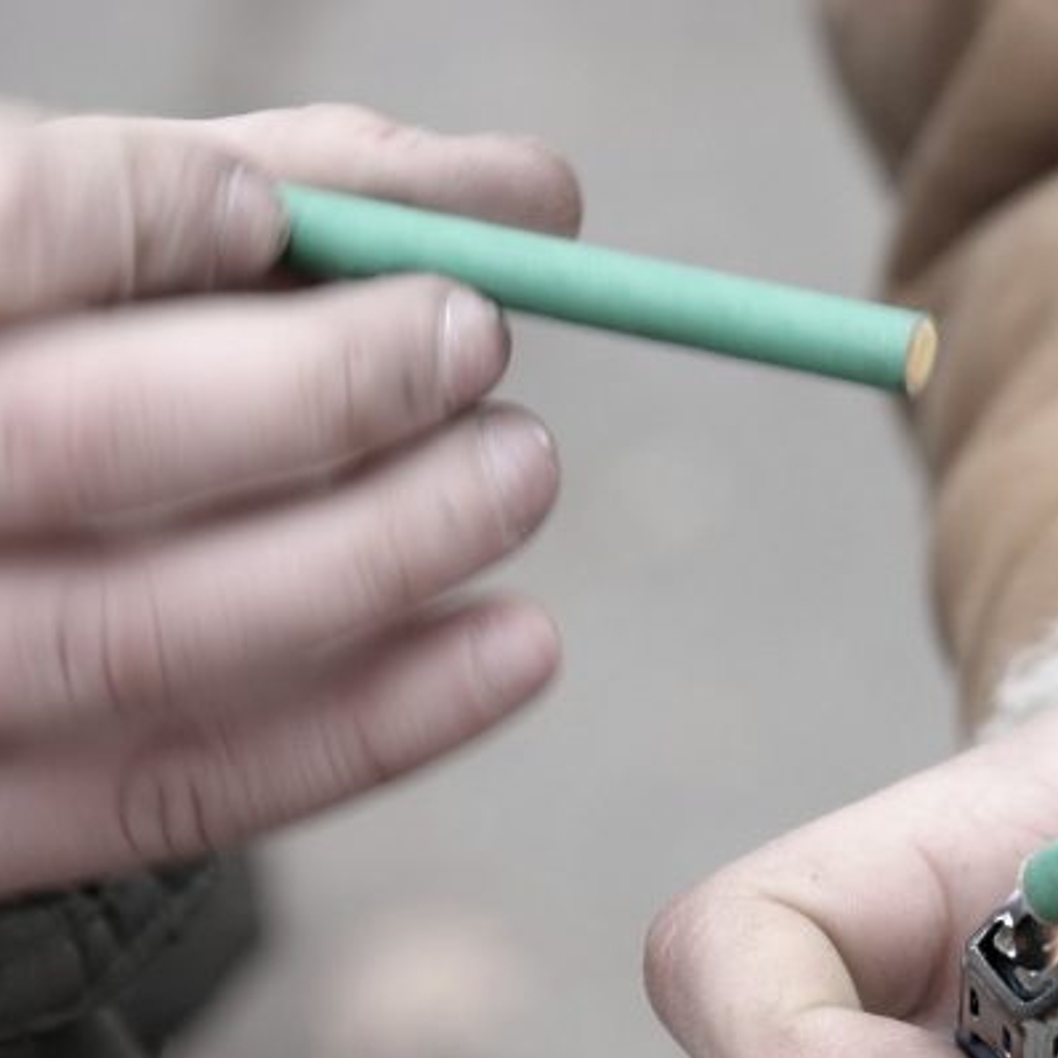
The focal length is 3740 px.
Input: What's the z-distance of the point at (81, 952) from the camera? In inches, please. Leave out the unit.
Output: 17.2
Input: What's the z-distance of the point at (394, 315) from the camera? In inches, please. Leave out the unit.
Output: 14.3
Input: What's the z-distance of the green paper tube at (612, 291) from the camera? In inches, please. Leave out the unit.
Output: 14.6
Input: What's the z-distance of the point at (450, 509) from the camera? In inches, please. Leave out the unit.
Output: 14.5
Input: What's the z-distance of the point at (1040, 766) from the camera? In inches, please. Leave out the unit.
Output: 16.6
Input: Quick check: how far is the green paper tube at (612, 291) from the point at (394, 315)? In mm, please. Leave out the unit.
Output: 22
